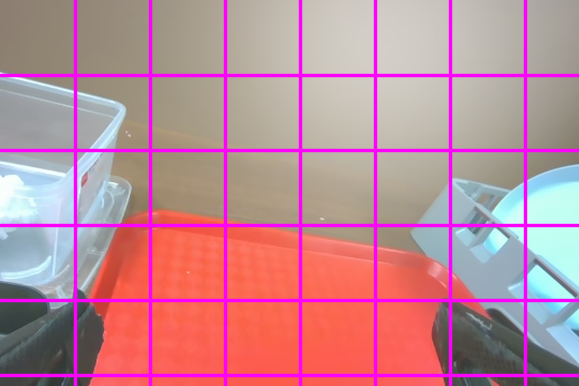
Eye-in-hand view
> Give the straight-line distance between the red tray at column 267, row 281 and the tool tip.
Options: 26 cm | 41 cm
26 cm
